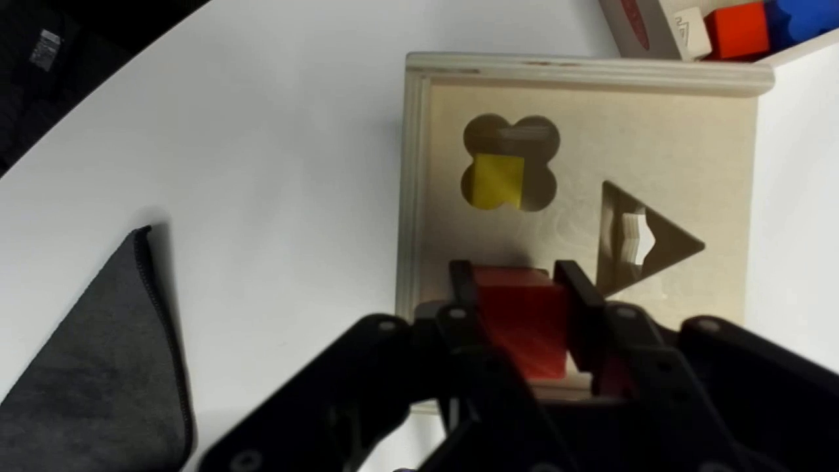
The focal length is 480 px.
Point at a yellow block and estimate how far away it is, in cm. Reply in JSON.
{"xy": [499, 178], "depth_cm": 18.8}
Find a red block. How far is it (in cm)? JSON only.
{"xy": [528, 328], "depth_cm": 14.4}
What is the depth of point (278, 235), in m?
0.33
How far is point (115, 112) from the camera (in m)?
0.33
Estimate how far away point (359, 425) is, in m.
0.10
